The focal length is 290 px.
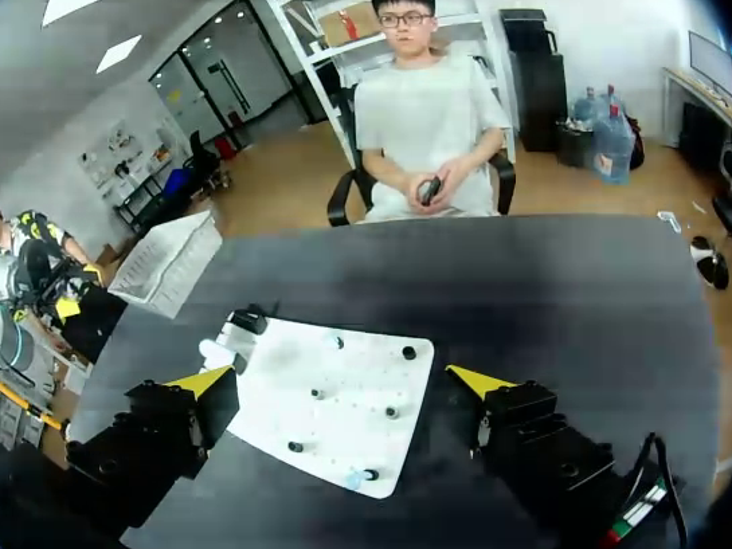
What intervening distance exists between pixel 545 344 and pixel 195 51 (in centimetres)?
511.4

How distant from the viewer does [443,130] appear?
732 millimetres

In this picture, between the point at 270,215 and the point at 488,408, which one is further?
the point at 270,215

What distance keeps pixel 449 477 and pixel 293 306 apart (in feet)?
0.933

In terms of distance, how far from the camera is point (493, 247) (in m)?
0.327

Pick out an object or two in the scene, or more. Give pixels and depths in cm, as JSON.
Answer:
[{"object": "box", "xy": [179, 259], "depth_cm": 47.0}, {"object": "board", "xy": [353, 377], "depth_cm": 27.3}, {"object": "case", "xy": [219, 352], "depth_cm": 29.4}]

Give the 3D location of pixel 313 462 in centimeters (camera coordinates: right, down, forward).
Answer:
(-4.7, 17.8, 22.3)

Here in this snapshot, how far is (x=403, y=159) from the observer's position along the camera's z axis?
2.704ft

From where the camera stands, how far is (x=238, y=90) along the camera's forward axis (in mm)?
3353

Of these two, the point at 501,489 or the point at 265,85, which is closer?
the point at 501,489

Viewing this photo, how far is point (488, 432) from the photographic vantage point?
68mm

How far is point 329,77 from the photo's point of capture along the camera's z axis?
6.379 feet

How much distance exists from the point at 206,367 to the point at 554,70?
7.143 feet

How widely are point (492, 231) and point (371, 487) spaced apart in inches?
12.76

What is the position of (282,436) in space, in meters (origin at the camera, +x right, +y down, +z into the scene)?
(-0.083, 0.168, 0.249)

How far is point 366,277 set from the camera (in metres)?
0.368

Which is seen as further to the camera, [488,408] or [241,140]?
[241,140]

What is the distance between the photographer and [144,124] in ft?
10.011
